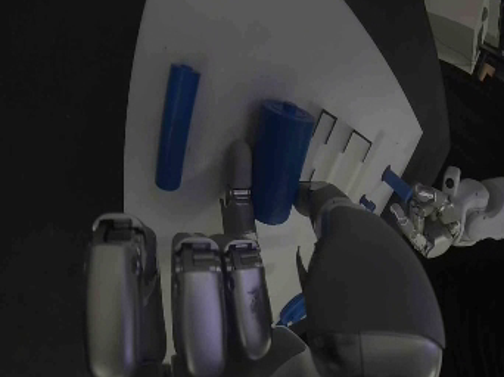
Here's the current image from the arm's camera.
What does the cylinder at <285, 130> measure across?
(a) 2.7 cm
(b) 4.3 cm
a
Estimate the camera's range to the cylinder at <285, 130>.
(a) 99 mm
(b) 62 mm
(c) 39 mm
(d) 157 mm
a
